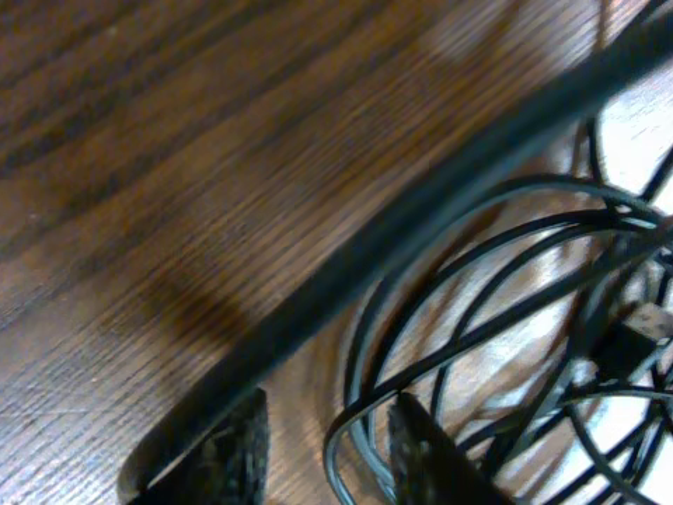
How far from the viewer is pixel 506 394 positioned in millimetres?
143

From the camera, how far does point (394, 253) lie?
112mm

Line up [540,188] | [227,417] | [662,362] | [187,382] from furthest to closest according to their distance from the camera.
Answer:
[662,362] → [540,188] → [187,382] → [227,417]

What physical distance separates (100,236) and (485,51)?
3.68 inches

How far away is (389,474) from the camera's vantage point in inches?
5.00

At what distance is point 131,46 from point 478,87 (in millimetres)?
76

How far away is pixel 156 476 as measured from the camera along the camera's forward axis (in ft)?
0.332

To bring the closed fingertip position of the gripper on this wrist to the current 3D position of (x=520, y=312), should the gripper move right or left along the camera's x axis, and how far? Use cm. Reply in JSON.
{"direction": "right", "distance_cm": 5.5}

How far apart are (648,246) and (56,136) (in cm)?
15.6

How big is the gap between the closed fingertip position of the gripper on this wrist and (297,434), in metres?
0.025

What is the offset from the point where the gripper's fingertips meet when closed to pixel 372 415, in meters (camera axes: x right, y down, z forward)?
(0.010, 0.010, 0.026)

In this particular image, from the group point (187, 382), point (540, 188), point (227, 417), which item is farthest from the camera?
point (540, 188)

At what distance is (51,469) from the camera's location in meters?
0.092

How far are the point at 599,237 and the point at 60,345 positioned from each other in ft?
0.478

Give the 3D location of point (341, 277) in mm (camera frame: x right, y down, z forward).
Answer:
(1, 6, 107)

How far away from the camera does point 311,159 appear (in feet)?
0.318

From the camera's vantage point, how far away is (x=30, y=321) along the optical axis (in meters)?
0.084

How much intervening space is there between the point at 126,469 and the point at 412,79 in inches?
4.18

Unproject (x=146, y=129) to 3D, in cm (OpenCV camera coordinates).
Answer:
(-3.5, -2.2, 8.3)

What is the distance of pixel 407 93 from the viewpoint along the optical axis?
10.2 centimetres

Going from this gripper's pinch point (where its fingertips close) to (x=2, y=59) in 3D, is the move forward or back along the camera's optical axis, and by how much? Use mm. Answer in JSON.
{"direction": "back", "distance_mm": 23}

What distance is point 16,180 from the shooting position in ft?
0.253

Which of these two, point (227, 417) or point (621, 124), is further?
point (621, 124)

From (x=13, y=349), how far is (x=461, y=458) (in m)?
0.081

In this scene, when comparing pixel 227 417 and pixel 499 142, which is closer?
pixel 227 417

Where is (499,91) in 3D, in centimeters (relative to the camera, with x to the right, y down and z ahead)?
(4.0, -4.0, 11.1)
